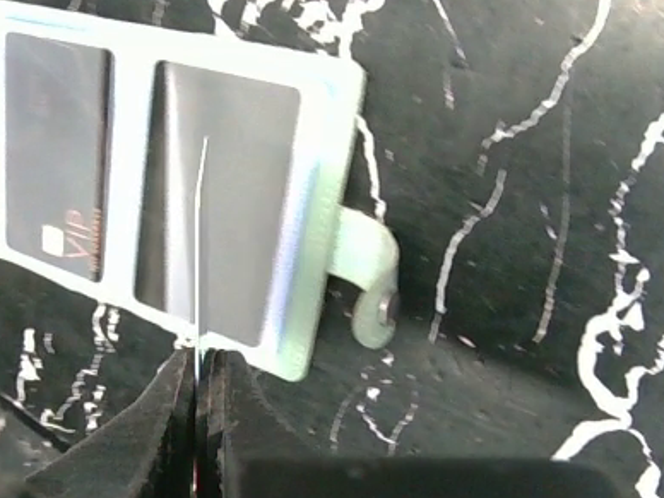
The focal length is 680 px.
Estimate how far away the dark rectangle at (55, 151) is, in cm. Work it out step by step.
Real span ≈ 8.7 cm
Edges: (53, 265), (58, 41)
Apparent span = sqrt((58 - 53)^2 + (265 - 41)^2) = 224 px
Distance = focal length * real span / apparent span = 680 * 8.7 / 224 = 26.4 cm
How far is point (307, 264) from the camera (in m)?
0.214
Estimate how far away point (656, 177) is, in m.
0.160
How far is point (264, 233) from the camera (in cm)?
21.9
